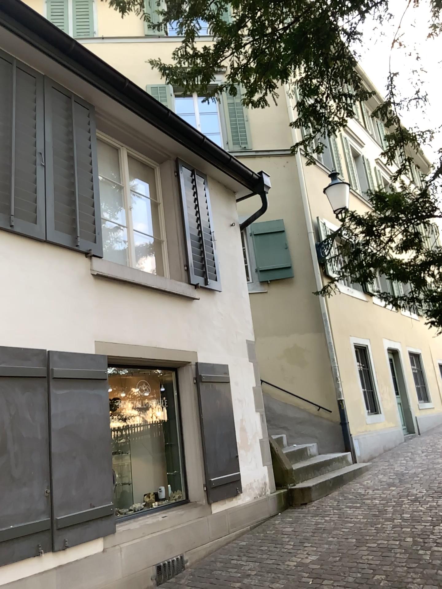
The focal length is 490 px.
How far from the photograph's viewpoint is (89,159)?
4789mm

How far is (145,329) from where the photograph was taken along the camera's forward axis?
4953 mm

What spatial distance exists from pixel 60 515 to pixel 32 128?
10.2 feet

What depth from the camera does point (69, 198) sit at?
4441 mm

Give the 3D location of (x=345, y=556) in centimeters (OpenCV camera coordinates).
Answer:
(107, 230, 430)

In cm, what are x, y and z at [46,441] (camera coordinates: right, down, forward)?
(-129, 109, 362)

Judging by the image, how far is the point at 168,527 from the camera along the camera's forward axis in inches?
178

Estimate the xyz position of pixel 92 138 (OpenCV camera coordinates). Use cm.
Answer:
(-129, -153, 489)

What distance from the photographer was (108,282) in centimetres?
463

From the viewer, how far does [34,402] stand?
3613 mm

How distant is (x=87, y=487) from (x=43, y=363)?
1.02m

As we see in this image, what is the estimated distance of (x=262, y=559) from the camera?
176 inches

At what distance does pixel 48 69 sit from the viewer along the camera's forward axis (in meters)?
4.45

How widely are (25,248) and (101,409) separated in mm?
1451

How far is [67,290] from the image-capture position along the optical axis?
4195mm

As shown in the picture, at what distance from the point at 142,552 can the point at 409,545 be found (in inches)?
92.7
